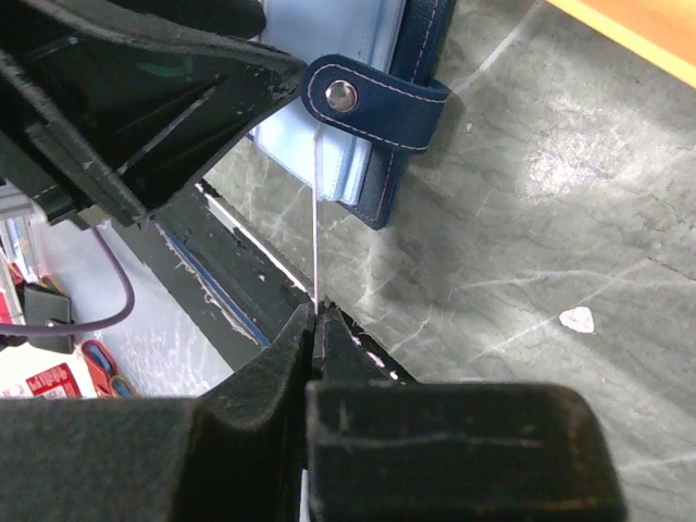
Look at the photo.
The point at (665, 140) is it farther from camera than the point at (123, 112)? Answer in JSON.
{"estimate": false}

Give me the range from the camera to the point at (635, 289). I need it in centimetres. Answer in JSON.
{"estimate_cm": 13.1}

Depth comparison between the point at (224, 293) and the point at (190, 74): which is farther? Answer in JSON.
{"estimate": "point at (224, 293)"}

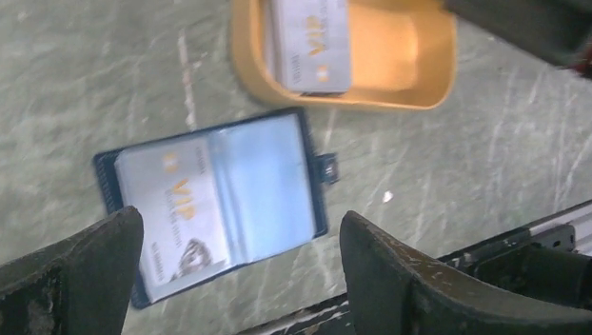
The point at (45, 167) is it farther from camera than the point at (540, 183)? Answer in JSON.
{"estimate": false}

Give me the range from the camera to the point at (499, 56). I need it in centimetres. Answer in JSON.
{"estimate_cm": 46.0}

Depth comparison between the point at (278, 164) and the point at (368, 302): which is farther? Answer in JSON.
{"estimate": "point at (278, 164)"}

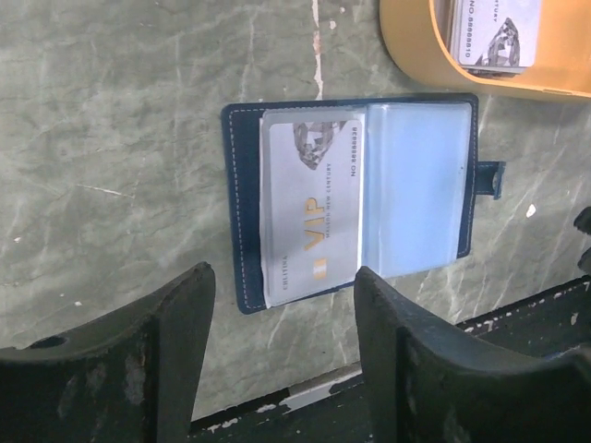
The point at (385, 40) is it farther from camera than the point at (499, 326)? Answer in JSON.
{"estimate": false}

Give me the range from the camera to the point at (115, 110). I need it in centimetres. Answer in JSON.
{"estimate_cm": 16.3}

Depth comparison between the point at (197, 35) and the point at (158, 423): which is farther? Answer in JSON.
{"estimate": "point at (197, 35)"}

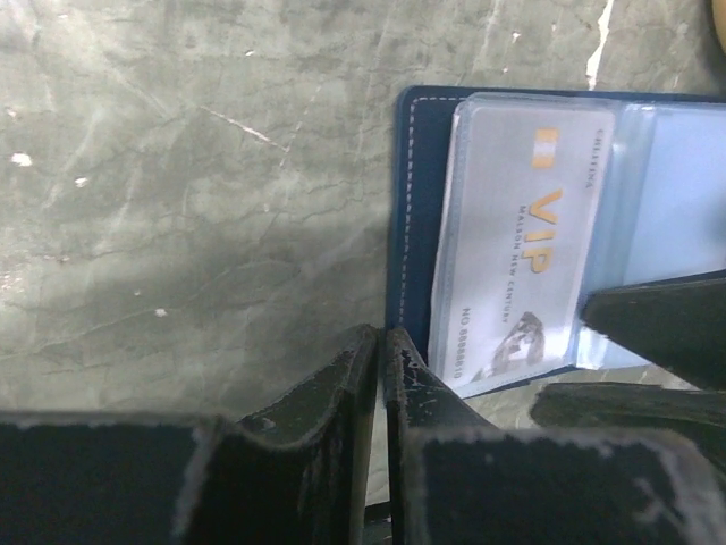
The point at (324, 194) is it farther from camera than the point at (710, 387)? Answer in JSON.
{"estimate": false}

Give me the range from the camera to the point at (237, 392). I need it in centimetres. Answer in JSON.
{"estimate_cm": 14.4}

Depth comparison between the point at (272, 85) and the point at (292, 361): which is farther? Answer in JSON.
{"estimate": "point at (292, 361)"}

